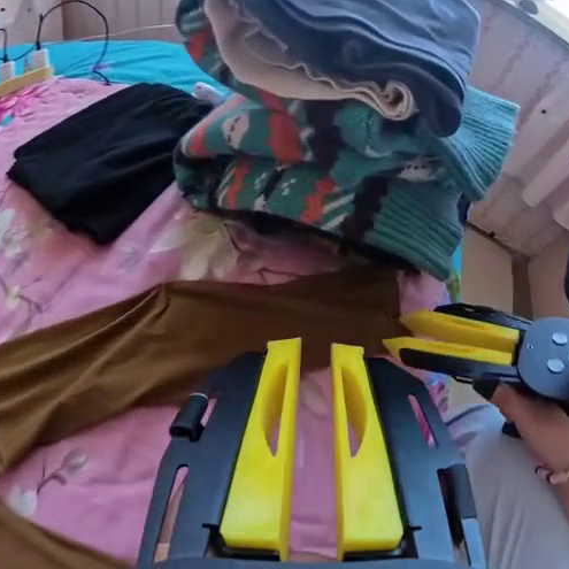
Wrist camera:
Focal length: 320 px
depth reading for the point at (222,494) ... 62mm
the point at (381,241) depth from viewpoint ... 257mm
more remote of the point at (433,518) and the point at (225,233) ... The point at (225,233)
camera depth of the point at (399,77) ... 175mm
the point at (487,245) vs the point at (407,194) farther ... The point at (487,245)
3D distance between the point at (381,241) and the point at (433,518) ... 227mm
